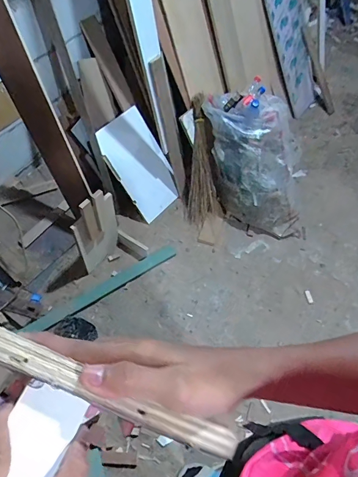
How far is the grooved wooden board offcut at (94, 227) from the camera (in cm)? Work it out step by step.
Endpoints: (100, 190), (88, 273)
True size ≈ 35.8 cm
Apparent size = √((100 - 88)² + (273 - 190)²) = 84 px
Focal length ≈ 360 px
Depth = focal length · true size / apparent size = 360 · 35.8 / 84 = 153.4 cm
